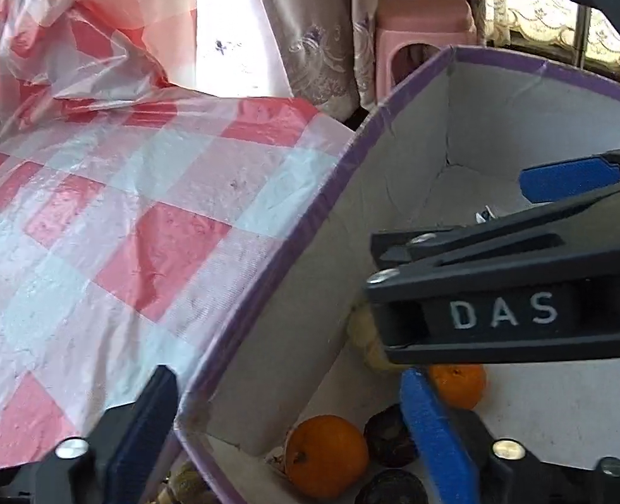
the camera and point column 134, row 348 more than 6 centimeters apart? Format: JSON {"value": true}
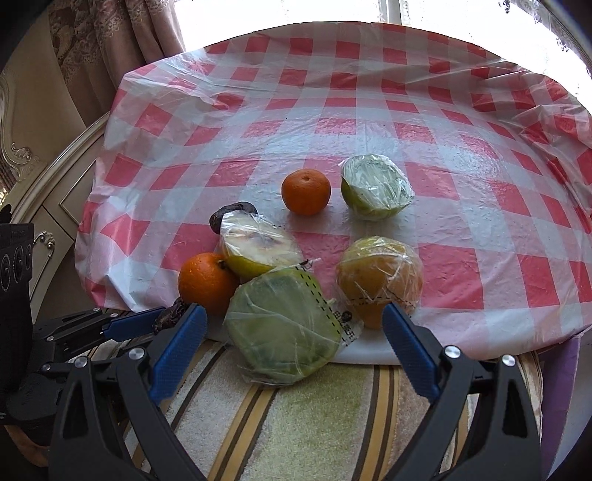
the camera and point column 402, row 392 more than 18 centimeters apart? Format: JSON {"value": false}
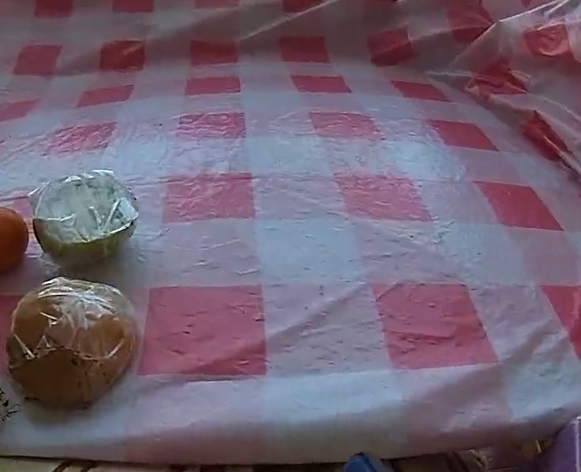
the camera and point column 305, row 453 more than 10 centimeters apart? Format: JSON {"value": true}
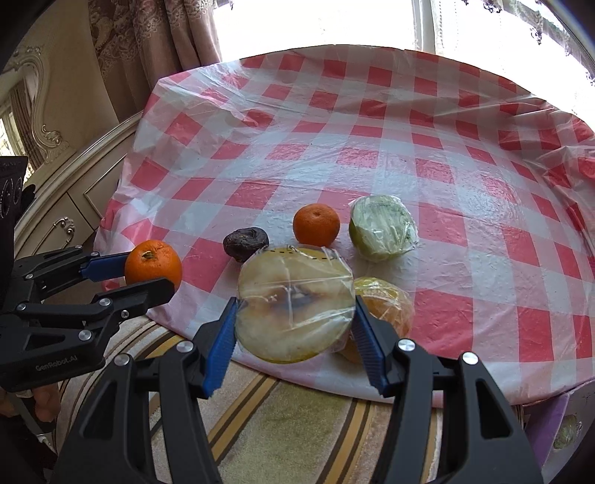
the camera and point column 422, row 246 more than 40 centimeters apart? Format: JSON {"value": false}
